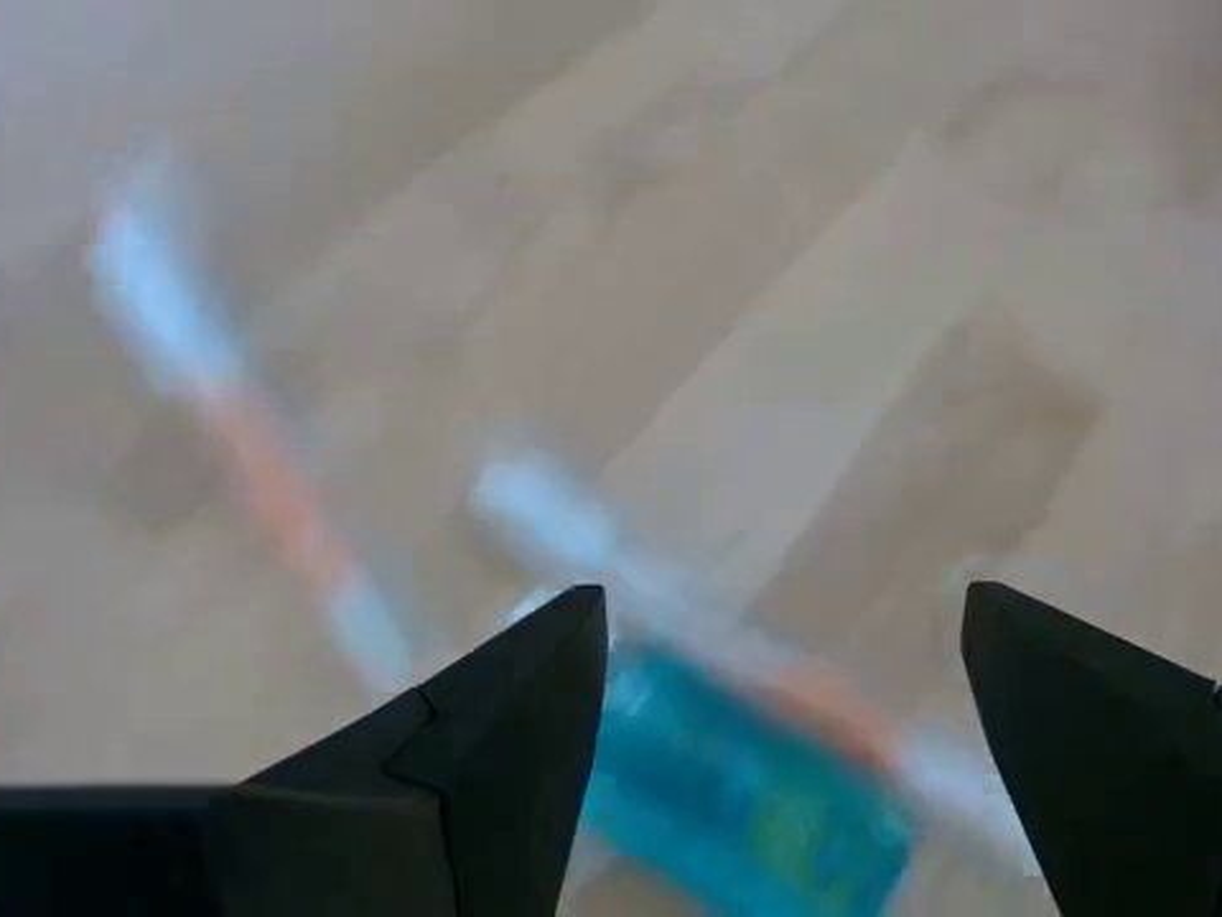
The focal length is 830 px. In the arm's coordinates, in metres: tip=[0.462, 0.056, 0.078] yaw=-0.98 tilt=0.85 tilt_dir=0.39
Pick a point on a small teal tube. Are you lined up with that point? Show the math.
Small teal tube: at (724, 775)
Spot straight below the gripper: (669, 721)
Gap right in the picture ≈ 0.012 m
Gap up in the picture ≈ -0.011 m
Picture right, in the arm's axes = (cos(yaw), sin(yaw)) = (cos(-0.98), sin(-0.98)) = (0.557, -0.830)
Picture up, in the arm's axes = (-sin(yaw), cos(yaw)) = (0.830, 0.557)
Move = gap right * picture right + gap up * picture up = 0.012 * (0.557, -0.830) + (-0.011) * (0.830, 0.557) = (-0.002, -0.016) m
Goal = tip + move = (0.462, 0.056) + (-0.002, -0.016) = (0.460, 0.040) m
Length of the move = sqrt((-0.002)^2 + (-0.016)^2) = 0.016 m
Lined up (within 0.02 m)? 0.016 < 0.02, so yes
